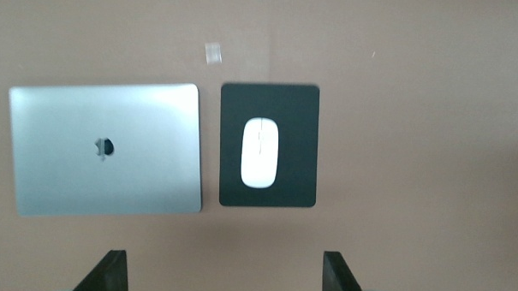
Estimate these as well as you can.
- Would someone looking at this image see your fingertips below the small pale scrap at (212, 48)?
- yes
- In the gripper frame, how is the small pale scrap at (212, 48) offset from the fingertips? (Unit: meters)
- left 0.046 metres, up 0.168 metres, forward 0.393 metres
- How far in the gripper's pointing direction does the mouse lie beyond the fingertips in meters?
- roughly 0.393 metres
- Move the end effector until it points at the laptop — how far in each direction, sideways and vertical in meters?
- left 0.233 metres, up 0.003 metres
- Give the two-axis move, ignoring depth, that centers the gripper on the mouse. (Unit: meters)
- right 0.031 metres, up 0.023 metres
